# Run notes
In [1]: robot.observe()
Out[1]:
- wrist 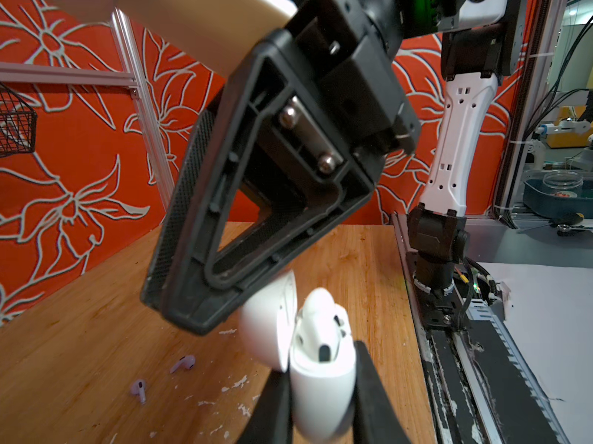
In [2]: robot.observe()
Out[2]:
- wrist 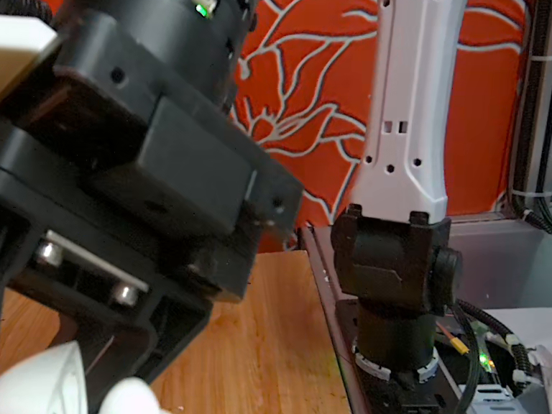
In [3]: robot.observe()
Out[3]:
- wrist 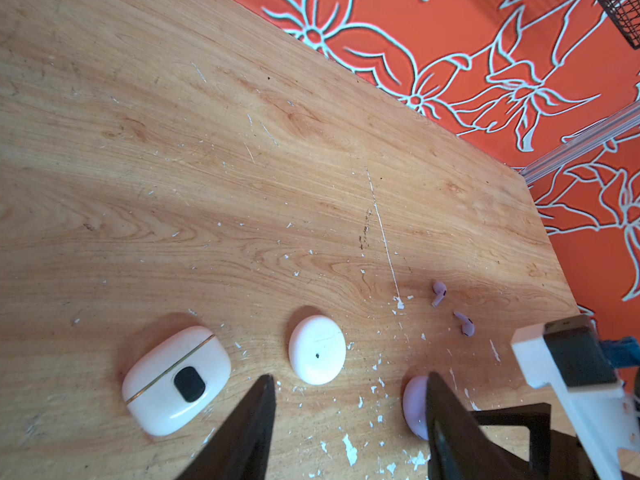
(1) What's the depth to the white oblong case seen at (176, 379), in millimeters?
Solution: 174 mm.
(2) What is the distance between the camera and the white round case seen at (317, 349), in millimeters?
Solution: 223 mm.
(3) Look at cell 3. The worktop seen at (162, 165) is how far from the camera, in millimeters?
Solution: 243 mm.
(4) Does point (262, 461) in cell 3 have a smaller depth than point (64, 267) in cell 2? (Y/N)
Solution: Y.
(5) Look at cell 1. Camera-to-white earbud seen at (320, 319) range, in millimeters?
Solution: 79 mm.
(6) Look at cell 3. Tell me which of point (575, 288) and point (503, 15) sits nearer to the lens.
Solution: Point (503, 15).
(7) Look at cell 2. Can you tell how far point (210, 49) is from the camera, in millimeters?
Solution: 134 mm.
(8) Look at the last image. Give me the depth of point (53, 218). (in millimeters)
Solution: 197 mm.
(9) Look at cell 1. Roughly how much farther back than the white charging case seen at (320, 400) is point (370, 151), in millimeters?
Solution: 33 mm.
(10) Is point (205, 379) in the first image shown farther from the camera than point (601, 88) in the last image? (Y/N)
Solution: N.
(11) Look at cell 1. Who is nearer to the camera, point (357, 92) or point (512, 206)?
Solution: Point (357, 92).
